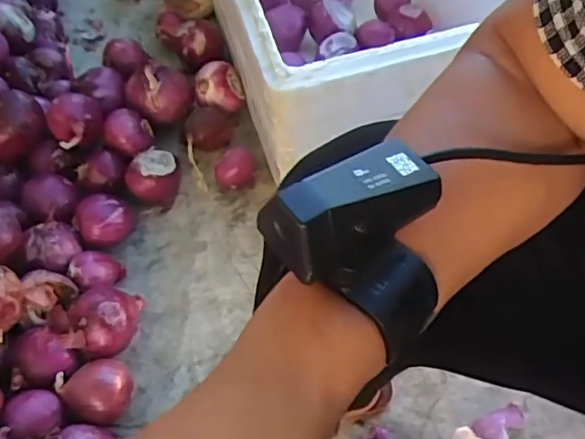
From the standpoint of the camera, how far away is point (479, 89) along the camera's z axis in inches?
10.67

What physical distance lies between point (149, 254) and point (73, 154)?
0.655 ft

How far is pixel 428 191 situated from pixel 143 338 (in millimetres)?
649

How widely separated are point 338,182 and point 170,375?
61.7 cm

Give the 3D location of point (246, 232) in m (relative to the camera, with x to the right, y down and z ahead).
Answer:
(-0.074, 0.021, 0.861)

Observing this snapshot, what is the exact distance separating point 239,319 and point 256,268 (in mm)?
85

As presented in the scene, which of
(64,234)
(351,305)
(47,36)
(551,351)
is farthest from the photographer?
(47,36)

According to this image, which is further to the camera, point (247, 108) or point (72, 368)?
point (247, 108)

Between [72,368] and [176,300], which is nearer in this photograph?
[72,368]

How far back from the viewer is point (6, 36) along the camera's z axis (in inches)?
36.37

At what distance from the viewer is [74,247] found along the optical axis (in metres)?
0.789

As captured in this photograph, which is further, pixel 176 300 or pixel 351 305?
pixel 176 300

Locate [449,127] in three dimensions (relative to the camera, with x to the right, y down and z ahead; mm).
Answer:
(77, -45, 264)

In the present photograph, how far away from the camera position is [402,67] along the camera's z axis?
69.4 cm

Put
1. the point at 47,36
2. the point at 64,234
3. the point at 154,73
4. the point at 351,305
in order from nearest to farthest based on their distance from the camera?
the point at 351,305 → the point at 64,234 → the point at 154,73 → the point at 47,36

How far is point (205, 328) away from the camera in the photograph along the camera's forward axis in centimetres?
77.5

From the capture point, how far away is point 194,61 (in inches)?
39.42

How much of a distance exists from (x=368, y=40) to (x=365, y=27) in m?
0.029

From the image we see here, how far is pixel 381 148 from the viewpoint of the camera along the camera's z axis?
0.216 metres

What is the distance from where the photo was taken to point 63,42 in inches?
40.11

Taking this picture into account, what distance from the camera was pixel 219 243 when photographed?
0.851 m

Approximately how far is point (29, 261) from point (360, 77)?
0.515 m

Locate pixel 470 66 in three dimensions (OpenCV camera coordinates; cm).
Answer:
(9.2, -8.0, 28.0)
